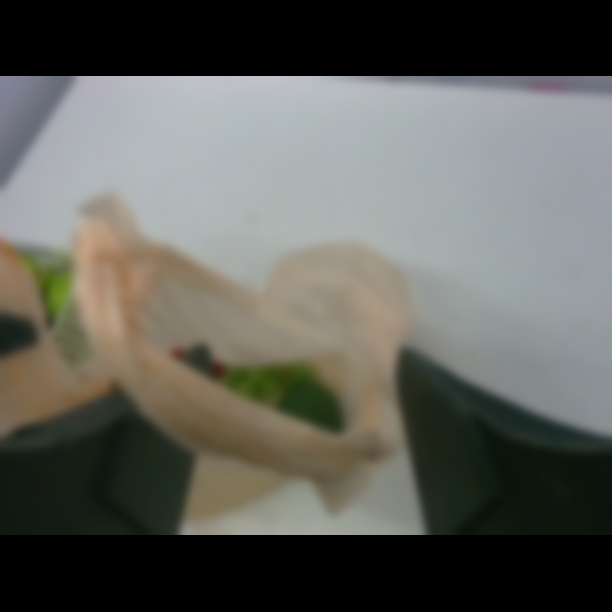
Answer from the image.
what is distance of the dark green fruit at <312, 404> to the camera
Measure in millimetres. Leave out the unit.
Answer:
372
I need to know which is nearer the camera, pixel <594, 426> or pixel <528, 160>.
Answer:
pixel <594, 426>
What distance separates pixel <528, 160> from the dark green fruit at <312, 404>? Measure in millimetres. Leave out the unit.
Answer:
388
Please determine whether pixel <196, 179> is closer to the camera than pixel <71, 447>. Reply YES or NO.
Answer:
NO
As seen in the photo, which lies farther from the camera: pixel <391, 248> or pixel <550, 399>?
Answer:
pixel <391, 248>
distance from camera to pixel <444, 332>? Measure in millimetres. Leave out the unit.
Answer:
435
